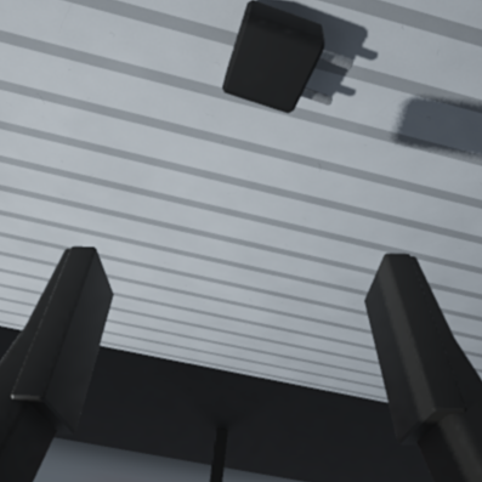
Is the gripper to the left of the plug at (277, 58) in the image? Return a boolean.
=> True
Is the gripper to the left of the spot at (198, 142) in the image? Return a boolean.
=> False
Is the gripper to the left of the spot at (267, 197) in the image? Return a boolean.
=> True
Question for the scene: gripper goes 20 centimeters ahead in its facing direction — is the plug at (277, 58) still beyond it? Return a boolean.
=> False
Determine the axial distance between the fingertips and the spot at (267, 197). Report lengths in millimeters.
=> 110 millimeters
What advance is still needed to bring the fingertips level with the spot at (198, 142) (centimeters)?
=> 11.3 centimeters
